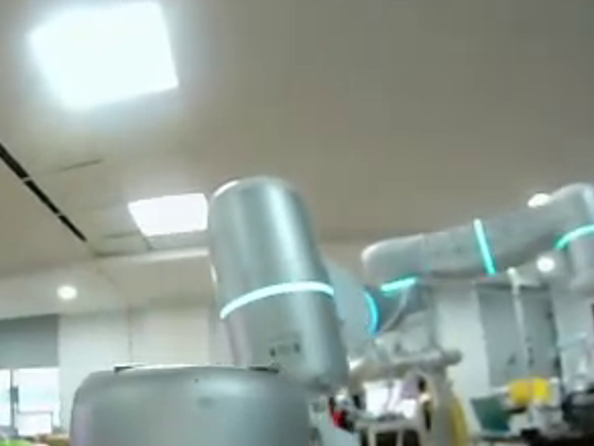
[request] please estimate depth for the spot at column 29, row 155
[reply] Approximately 233.2 centimeters
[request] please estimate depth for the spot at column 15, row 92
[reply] Approximately 185.1 centimeters
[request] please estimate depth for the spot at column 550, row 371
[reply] Approximately 429.7 centimeters
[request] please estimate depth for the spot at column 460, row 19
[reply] Approximately 198.1 centimeters
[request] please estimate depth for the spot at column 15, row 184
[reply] Approximately 253.6 centimeters
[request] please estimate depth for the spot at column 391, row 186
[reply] Approximately 352.6 centimeters
